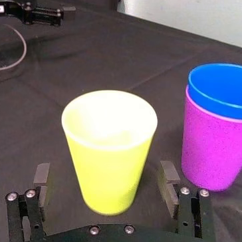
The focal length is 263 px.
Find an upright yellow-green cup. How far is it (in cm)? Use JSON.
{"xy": [109, 151], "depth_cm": 15.1}
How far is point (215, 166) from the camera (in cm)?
19.8
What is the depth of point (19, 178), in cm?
23.9
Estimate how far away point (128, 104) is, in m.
0.196
